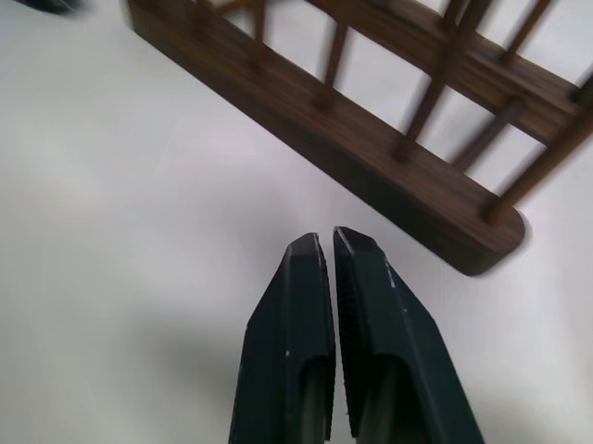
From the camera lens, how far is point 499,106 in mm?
163

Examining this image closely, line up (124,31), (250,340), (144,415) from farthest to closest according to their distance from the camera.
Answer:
1. (124,31)
2. (144,415)
3. (250,340)

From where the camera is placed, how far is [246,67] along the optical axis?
0.18 metres

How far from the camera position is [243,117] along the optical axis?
17.2cm

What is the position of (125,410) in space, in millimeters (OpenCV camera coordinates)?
(-47, 53, 102)

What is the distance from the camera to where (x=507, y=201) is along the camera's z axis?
5.14 inches

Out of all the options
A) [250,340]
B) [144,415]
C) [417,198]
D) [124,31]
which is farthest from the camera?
[124,31]

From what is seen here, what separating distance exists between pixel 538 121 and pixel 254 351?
0.16 m

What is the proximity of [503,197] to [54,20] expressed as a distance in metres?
0.24

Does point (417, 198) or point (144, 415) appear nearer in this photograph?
point (144, 415)

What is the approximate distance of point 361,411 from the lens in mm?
65

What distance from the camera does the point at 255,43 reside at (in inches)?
7.02

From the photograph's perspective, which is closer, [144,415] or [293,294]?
[293,294]

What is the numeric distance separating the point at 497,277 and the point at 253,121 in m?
0.12

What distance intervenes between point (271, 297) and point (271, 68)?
0.14 metres

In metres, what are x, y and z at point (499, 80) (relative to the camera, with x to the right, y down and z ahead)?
(0.092, -0.063, 0.159)

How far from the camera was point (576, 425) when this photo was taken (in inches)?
4.36

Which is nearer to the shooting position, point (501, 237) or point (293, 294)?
point (293, 294)

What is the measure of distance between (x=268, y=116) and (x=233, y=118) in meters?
0.02

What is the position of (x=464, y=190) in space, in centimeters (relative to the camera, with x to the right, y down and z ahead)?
(6.8, -1.2, 14.3)

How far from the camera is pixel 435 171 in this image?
0.15 meters

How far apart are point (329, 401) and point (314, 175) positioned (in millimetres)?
108

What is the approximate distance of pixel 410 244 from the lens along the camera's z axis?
0.471 ft
